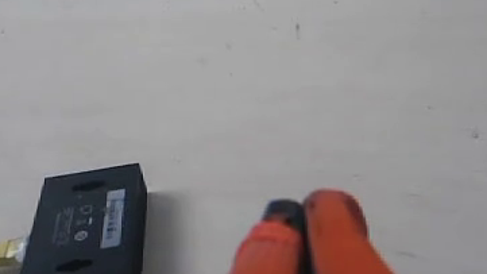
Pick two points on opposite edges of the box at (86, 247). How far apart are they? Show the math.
Real size ~ 5.7 cm
Endpoints: (24, 247), (143, 247)
Apparent size = 143 - 24 = 119 px
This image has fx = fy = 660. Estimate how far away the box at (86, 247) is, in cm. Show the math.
Distance from the camera = focal length * real size / apparent size = 660 * 5.7 / 119 = 31.6 cm
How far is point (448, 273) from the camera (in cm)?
33.2
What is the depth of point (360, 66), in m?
0.485
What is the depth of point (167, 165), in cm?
40.2
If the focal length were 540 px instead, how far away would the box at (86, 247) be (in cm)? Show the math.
Distance from the camera = focal length * real size / apparent size = 540 * 5.7 / 119 = 25.9 cm
